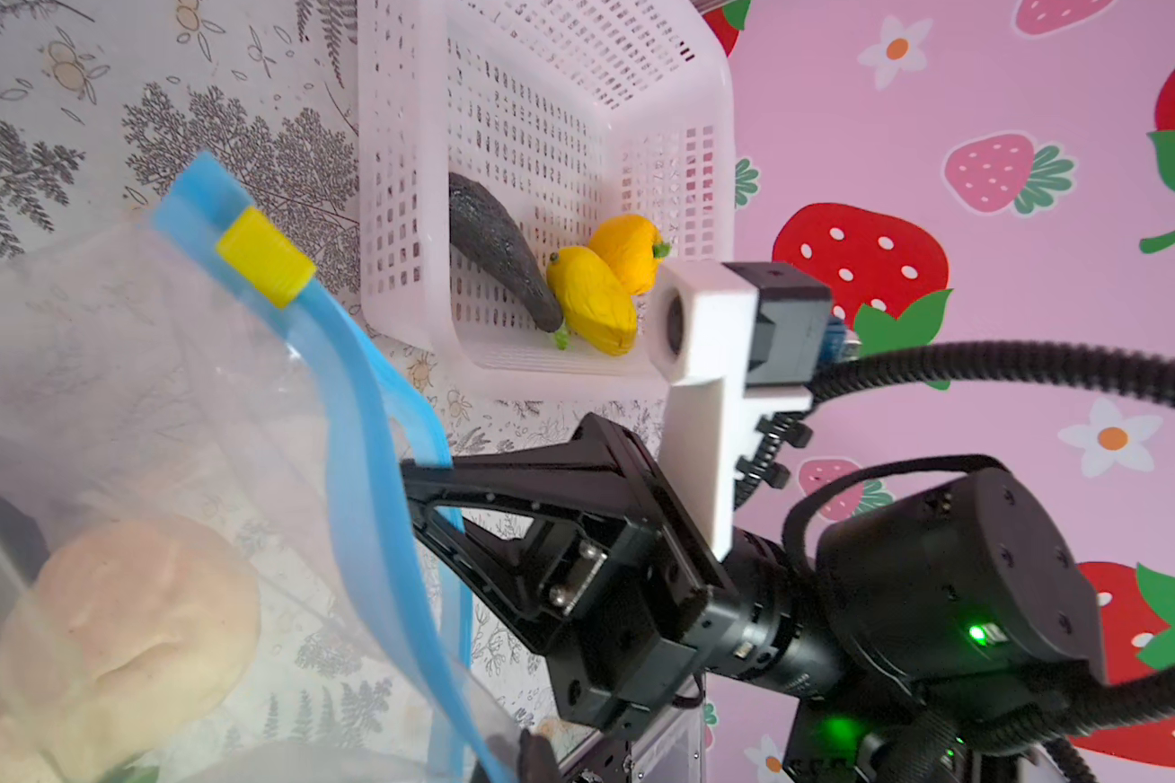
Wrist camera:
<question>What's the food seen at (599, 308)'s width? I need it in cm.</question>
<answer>About 5.1 cm.</answer>
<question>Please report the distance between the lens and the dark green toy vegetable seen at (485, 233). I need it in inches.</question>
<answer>Close to 14.9 in.</answer>
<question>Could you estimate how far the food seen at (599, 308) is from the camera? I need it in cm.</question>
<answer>It's roughly 46.4 cm from the lens.</answer>
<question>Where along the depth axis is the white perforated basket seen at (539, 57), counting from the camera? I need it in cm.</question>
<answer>It's about 44.7 cm away.</answer>
